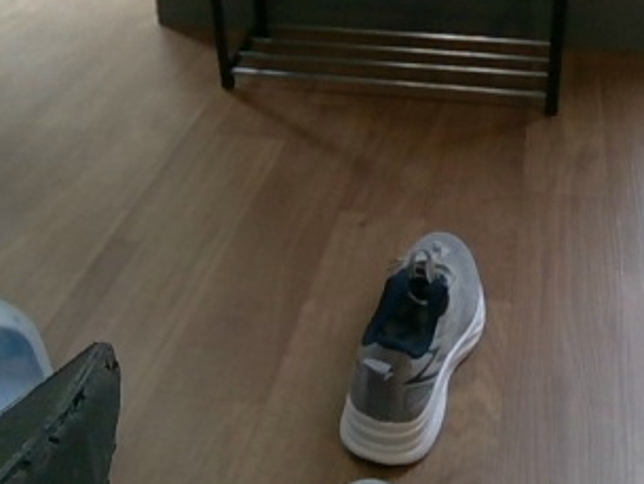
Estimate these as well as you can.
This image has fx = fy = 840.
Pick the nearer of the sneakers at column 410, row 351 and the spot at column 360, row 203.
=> It looks like the sneakers at column 410, row 351 is nearer.
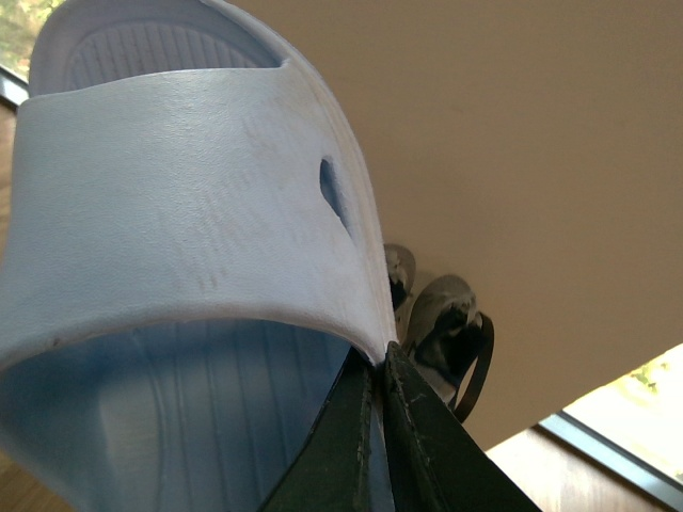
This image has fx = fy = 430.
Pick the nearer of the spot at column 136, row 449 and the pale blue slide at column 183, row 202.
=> It looks like the pale blue slide at column 183, row 202 is nearer.
